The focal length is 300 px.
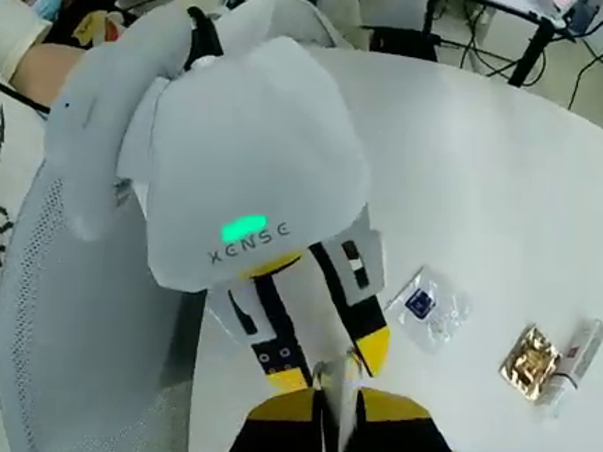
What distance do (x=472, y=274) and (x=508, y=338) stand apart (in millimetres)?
78

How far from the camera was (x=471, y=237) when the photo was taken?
0.866 feet

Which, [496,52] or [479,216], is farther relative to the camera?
[496,52]

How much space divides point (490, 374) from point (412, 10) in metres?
1.65

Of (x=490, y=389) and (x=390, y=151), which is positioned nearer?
(x=490, y=389)

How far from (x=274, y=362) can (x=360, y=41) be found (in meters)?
1.66

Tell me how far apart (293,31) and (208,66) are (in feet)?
2.06

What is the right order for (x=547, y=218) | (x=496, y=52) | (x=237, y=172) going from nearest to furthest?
(x=237, y=172) → (x=547, y=218) → (x=496, y=52)

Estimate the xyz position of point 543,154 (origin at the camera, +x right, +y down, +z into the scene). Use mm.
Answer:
(322, -111, 294)

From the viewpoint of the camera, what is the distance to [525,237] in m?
0.26

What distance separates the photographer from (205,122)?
56 mm

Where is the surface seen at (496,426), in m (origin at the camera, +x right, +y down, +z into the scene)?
(0.184, 0.192, 0.189)

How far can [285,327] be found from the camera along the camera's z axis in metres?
0.15

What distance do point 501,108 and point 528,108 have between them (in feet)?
0.20

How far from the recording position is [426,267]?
0.846ft

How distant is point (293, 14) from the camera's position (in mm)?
524

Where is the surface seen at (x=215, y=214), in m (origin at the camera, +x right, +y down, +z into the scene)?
(-0.017, -0.003, 0.058)

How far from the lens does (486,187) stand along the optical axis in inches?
11.15

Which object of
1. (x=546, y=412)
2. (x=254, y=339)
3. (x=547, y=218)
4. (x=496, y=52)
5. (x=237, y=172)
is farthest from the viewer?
(x=496, y=52)

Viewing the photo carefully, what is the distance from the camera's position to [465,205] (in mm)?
278

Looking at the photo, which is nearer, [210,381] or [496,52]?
[210,381]

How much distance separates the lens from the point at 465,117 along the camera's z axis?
323 millimetres

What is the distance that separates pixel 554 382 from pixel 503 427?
7.2 cm
